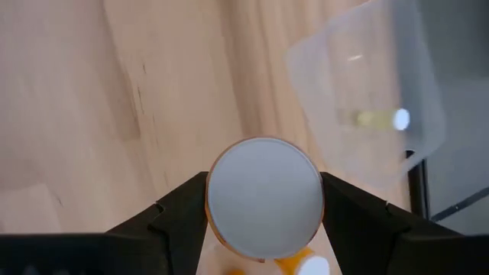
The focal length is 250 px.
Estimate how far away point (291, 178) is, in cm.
9.2
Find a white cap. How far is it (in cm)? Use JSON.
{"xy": [401, 114], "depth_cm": 30.3}
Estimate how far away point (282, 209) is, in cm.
8.9
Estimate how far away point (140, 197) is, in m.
0.263
